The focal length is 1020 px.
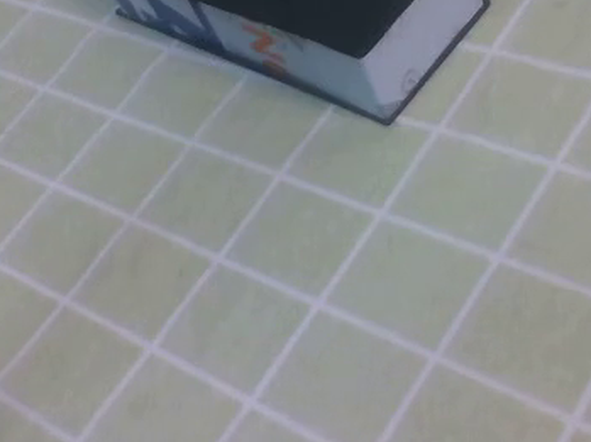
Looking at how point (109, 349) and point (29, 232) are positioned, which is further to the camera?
point (29, 232)

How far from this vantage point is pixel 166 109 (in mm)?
467

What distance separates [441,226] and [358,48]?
0.237 ft

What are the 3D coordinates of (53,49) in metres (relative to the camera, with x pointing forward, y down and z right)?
(0.533, -0.087, -0.123)

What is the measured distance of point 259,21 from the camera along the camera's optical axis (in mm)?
403

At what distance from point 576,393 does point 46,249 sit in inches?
9.14

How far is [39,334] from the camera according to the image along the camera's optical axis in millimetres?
412

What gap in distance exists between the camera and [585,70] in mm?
392

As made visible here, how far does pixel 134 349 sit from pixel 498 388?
14.0 centimetres

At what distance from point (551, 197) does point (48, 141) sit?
240mm

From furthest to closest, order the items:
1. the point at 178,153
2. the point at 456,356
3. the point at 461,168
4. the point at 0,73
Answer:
the point at 0,73 > the point at 178,153 > the point at 461,168 > the point at 456,356

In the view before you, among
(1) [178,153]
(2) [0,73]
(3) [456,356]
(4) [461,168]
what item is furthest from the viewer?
(2) [0,73]

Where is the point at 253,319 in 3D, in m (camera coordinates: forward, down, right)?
(0.374, 0.036, -0.015)

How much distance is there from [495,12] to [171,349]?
19.2cm

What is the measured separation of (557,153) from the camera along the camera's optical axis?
371mm

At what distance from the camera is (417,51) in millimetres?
398

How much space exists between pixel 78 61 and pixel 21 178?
7.8cm

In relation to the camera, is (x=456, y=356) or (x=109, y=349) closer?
(x=456, y=356)

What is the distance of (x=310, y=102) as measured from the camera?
42.5 centimetres

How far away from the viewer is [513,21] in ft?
1.378

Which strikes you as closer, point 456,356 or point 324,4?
point 456,356

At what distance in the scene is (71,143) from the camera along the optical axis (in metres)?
0.475

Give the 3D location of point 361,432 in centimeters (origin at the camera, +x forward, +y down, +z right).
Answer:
(33.6, 6.9, 2.2)
